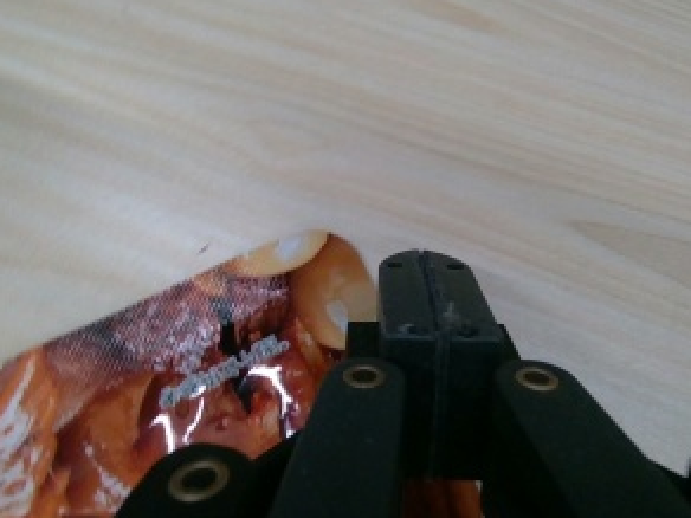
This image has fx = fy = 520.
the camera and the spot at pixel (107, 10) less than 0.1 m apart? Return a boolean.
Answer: False
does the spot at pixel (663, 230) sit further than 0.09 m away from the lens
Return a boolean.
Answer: True
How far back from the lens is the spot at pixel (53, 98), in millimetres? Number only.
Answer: 139
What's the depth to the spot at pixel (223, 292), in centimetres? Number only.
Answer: 11.1
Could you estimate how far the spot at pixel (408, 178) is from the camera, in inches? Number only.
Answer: 5.0
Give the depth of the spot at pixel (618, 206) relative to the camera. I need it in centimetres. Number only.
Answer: 12.4
